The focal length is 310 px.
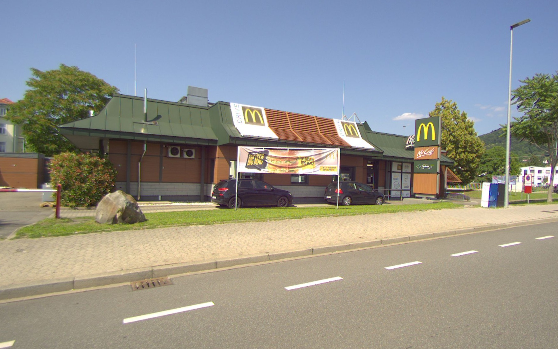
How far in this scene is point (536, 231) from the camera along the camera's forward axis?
8.71 metres

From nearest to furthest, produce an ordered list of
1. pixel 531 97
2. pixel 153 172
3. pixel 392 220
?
pixel 392 220, pixel 153 172, pixel 531 97

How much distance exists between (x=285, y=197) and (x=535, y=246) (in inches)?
428

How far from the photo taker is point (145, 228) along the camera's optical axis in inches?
288

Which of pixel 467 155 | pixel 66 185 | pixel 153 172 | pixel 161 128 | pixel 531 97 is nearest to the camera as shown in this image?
pixel 66 185

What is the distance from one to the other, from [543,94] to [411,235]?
1980cm

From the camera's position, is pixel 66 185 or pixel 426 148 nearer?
pixel 66 185

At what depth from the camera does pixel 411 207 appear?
1236cm

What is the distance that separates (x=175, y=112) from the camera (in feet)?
55.8

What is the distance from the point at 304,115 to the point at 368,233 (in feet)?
40.9

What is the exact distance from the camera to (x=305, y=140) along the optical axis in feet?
56.0

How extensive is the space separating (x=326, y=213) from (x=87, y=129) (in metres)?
11.0

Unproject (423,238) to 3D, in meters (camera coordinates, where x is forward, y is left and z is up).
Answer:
(7.58, -3.64, -1.56)

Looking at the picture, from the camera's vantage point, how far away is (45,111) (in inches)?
1652

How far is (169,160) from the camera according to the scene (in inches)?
673

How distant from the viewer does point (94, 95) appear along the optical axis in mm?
41672

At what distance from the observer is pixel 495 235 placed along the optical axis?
8.01m

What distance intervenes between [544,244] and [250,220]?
23.6 ft

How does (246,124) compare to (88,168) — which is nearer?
(88,168)

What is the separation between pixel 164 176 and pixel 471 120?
40.8 metres

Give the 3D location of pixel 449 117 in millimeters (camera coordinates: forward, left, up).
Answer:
(40045, -22703, 7287)

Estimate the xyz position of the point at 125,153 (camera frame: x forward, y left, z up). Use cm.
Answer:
(1567, 772, 101)

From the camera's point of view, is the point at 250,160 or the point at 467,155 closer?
the point at 250,160
